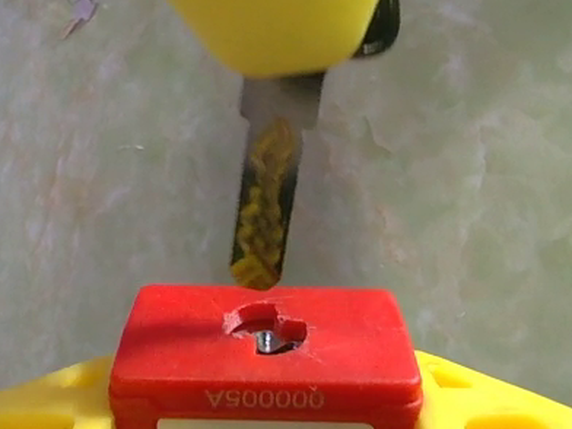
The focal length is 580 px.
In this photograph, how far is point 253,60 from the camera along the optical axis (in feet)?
0.202

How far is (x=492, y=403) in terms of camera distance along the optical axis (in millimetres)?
75

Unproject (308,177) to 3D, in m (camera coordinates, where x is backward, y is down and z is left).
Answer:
(-0.327, -0.022, -0.013)

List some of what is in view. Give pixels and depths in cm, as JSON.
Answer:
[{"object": "red block-shaped plastic padlock", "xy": [266, 366], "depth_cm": 7.2}]

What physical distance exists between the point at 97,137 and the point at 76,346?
0.518ft

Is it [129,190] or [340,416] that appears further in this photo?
[129,190]

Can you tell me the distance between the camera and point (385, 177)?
30.1cm

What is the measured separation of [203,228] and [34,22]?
32.4 centimetres

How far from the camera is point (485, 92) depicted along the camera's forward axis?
0.280 metres

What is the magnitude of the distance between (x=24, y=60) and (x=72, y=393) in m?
0.533

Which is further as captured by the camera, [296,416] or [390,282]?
[390,282]

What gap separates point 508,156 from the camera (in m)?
0.269

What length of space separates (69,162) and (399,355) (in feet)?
1.408

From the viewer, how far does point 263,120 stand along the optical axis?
6.8cm

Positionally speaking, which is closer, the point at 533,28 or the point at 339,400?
the point at 339,400

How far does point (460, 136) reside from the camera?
28.3 cm

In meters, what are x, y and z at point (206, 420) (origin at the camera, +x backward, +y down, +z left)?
(-0.071, 0.025, 0.010)

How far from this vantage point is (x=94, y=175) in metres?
0.433
